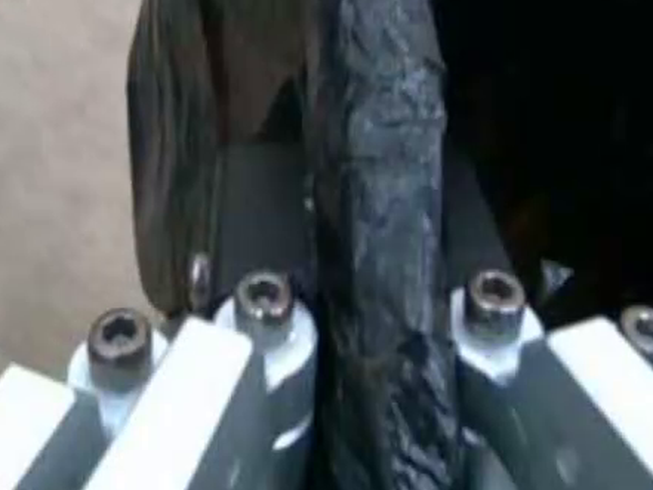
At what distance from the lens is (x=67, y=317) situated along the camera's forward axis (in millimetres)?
437

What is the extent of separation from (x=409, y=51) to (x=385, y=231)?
2.0cm

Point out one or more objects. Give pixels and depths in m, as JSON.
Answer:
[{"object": "black liner", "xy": [385, 190], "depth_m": 0.093}]

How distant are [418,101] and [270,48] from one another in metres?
0.032

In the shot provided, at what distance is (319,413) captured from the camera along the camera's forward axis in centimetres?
9.4

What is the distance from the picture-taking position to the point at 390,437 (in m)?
0.086

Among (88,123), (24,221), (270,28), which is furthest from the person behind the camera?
(88,123)

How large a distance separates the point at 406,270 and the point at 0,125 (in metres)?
0.442

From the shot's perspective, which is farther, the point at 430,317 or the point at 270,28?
the point at 270,28

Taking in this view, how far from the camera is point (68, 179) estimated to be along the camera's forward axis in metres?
0.475

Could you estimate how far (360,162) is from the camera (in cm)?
9.3

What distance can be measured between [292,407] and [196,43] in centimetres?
6.8

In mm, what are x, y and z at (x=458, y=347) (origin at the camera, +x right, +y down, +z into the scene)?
(16, 9, 91)

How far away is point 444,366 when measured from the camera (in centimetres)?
8.9

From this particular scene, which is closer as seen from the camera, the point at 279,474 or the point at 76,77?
the point at 279,474

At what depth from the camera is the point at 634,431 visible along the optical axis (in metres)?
0.073

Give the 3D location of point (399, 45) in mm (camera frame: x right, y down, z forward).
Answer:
(10, -21, 98)

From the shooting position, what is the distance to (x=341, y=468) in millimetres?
90
